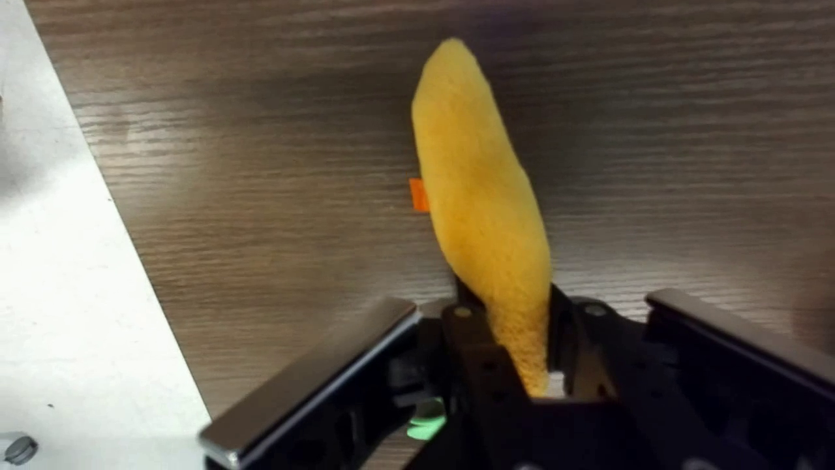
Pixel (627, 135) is 0 mm above the table.
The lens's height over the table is 148 mm.
